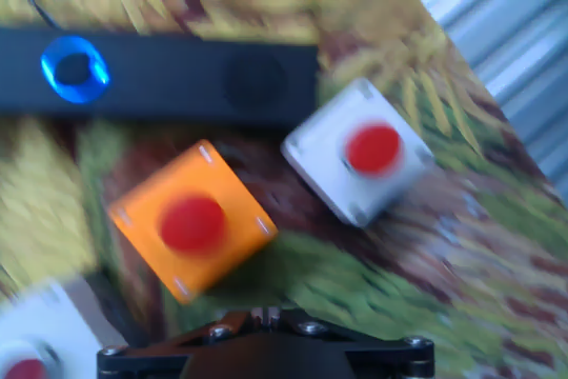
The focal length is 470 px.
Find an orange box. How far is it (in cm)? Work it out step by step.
Position in the image: (194, 220)
Opposite edges: (144, 258), (241, 183)
Apparent size = √((241 - 144)² + (258 - 183)²) = 123 px
Real size ≈ 7.6 cm
Distance = focal length · real size / apparent size = 470 · 7.6 / 123 = 29.0 cm
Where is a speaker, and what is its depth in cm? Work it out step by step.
Position in the image: (198, 77)
Opposite edges: (122, 116), (126, 34)
Apparent size = √((126 - 122)² + (116 - 34)²) = 82 px
Real size ≈ 5.3 cm
Distance = focal length · real size / apparent size = 470 · 5.3 / 82 = 30.4 cm
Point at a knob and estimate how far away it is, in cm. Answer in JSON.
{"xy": [75, 72], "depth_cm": 30.5}
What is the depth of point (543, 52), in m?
0.394
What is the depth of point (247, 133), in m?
0.368
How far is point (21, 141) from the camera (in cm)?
35.2
